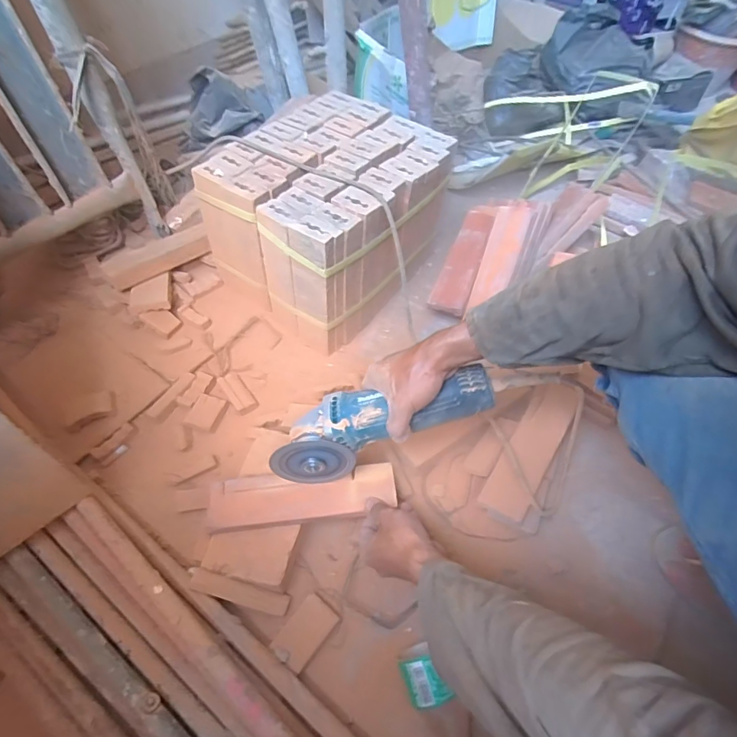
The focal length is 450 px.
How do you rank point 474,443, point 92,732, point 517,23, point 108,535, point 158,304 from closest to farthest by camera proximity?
point 92,732 → point 108,535 → point 474,443 → point 158,304 → point 517,23

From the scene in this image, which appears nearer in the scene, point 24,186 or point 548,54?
point 24,186

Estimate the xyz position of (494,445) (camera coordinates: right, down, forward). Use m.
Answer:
(0.175, 0.107, 0.620)

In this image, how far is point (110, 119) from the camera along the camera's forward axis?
692mm

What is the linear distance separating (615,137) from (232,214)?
3.205ft

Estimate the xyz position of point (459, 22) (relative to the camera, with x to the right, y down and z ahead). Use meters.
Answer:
(0.242, -0.924, 1.189)

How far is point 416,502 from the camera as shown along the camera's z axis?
2.028 ft

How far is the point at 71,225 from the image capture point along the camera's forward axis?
72.2cm

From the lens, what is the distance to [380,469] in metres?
0.577

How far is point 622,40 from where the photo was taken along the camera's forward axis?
1.030 metres

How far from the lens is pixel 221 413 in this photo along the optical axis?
0.687 meters

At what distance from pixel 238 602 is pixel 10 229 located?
0.641 metres

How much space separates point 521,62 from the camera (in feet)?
3.441

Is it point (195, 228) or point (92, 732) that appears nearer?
point (92, 732)

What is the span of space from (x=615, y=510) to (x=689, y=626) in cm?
14.8

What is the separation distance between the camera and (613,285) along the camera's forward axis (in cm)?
34.8

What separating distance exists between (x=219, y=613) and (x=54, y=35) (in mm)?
781

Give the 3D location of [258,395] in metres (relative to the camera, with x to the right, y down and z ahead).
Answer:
(-0.175, 0.043, 0.712)

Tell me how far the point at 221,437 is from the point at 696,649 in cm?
65.9

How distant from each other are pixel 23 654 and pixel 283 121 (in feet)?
2.614

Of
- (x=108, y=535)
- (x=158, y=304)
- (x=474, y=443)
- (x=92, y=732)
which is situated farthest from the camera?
(x=158, y=304)

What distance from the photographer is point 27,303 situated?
78.8 cm

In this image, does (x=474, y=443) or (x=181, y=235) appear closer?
(x=474, y=443)
